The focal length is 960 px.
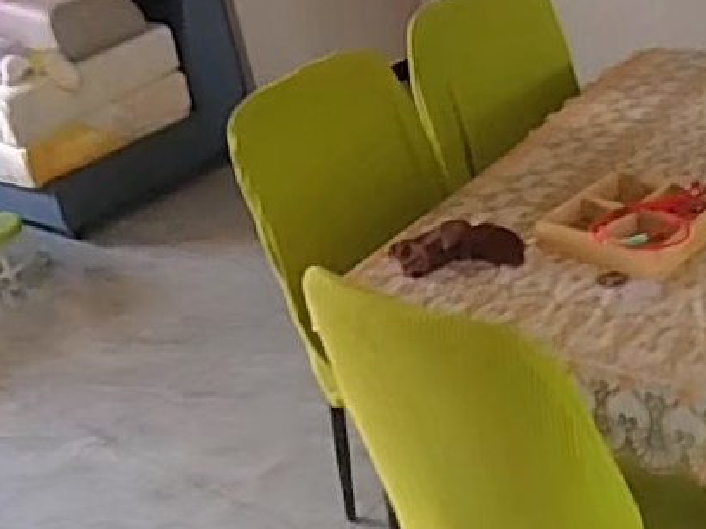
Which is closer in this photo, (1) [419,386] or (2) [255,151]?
(1) [419,386]

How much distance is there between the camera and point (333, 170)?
5.853ft

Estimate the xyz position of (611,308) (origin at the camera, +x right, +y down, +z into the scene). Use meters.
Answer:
(0.338, 0.057, 1.232)

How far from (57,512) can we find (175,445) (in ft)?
0.998

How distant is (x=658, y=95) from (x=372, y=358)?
1.061 m

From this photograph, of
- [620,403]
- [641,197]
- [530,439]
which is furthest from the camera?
[641,197]

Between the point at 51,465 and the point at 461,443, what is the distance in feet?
5.376

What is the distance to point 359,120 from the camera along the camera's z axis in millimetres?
1817

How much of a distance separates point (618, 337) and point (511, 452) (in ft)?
0.808

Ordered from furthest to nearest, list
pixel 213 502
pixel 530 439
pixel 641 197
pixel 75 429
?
pixel 75 429
pixel 213 502
pixel 641 197
pixel 530 439

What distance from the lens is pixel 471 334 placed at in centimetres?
94.8

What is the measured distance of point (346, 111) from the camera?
179.9 centimetres

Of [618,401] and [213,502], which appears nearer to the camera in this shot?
[618,401]

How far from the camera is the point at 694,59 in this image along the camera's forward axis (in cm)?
200.6

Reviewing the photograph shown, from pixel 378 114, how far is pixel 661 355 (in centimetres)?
87.8

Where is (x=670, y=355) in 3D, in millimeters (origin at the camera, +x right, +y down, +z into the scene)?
(378, 108, 1114)

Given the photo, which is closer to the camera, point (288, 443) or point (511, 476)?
point (511, 476)

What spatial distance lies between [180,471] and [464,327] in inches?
60.12

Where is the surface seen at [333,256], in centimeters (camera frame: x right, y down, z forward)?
(-3.5, -1.4, 180.0)

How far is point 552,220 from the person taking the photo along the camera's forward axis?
1.438m

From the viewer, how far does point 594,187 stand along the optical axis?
1501 mm

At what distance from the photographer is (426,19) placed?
2076 millimetres

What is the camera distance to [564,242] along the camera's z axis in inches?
53.99
